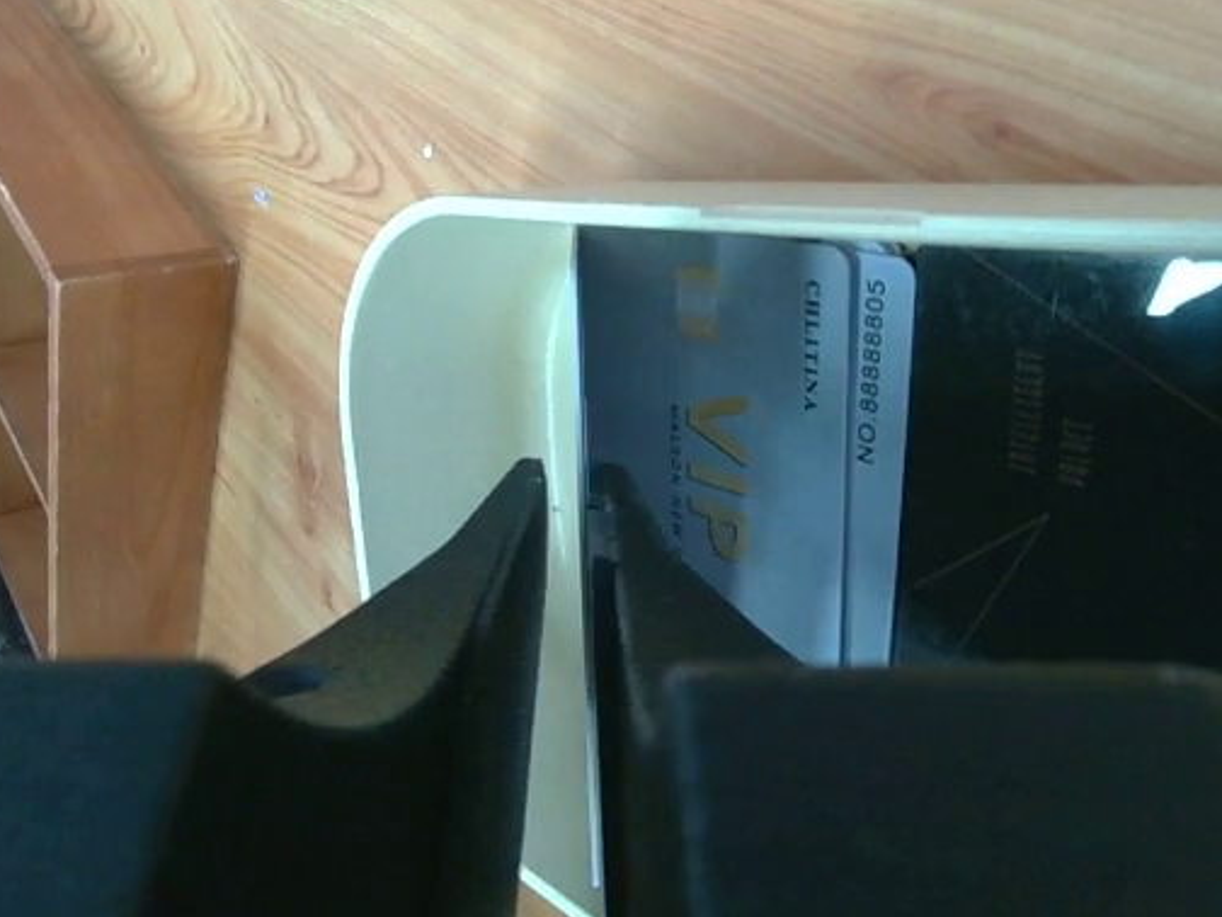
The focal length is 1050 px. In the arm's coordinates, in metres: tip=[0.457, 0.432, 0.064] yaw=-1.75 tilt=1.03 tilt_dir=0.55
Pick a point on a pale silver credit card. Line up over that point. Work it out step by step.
Pale silver credit card: pixel (711, 309)
Going straight down, the gripper lands at: (691, 456)
Offset right in the image ~ 0.005 m
Offset up in the image ~ 0.024 m
Image right, in the arm's axes = (cos(yaw), sin(yaw)) = (cos(-1.75), sin(-1.75)) = (-0.178, -0.984)
Image up, in the arm's axes = (-sin(yaw), cos(yaw)) = (0.984, -0.178)
Move = offset right * image right + offset up * image up = 0.005 * (-0.178, -0.984) + 0.024 * (0.984, -0.178) = (0.023, -0.009) m
Goal = tip + move = (0.457, 0.432) + (0.023, -0.009) = (0.480, 0.423) m
Length of the move = sqrt(0.023**2 + (-0.009)**2) = 0.025 m
Lined up before moving (within 0.02 m)? 0.025 >= 0.02, so no
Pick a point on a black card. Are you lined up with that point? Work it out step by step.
Black card: pixel (1177, 411)
Going straight down, the gripper lands at: (691, 456)
Offset right in the image ~ 0.071 m
Offset up in the image ~ 0.020 m
Image right, in the arm's axes = (cos(yaw), sin(yaw)) = (cos(-1.75), sin(-1.75)) = (-0.178, -0.984)
Image up, in the arm's axes = (-sin(yaw), cos(yaw)) = (0.984, -0.178)
Move = offset right * image right + offset up * image up = 0.071 * (-0.178, -0.984) + 0.020 * (0.984, -0.178) = (0.007, -0.073) m
Goal = tip + move = (0.457, 0.432) + (0.007, -0.073) = (0.464, 0.359) m
Length of the move = sqrt(0.007**2 + (-0.073)**2) = 0.073 m
Lined up (within 0.02 m)? 0.073 >= 0.02, so no
